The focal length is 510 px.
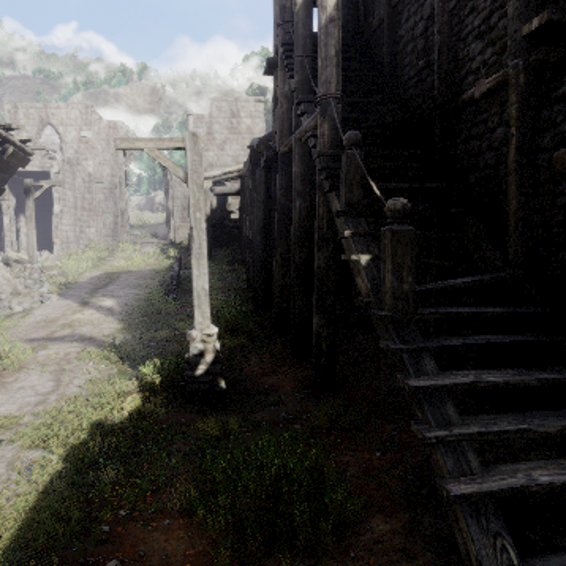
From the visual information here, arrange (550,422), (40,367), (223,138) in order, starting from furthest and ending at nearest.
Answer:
(223,138)
(40,367)
(550,422)

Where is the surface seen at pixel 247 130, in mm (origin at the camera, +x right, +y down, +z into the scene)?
(-2828, -12003, 39012)

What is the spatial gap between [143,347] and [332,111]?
295 inches

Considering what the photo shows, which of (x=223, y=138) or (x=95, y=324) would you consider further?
(x=223, y=138)

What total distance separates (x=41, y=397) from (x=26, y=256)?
22.8 m

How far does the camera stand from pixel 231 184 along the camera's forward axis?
3916cm

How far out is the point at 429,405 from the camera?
5.17 metres

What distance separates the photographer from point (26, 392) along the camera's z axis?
30.8ft

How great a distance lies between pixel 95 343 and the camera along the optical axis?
12.8 metres

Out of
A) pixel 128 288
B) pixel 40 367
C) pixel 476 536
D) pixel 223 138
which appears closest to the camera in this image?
pixel 476 536

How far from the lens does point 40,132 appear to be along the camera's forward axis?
36.1 meters

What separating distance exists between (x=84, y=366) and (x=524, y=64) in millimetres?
9857

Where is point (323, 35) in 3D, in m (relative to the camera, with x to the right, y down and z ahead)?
(0.70, -4.38, 8.79)

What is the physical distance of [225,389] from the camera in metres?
9.21

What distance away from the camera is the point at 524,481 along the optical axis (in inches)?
178

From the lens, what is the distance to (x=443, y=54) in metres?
8.90

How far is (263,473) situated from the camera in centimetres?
526

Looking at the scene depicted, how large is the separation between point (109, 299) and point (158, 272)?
667 cm

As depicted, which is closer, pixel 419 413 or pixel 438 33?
pixel 419 413

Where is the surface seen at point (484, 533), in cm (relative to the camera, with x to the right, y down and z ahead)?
(164, 203, 426)

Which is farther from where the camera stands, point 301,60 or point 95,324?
point 95,324

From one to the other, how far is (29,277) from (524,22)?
2016cm

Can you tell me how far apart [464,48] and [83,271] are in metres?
22.9
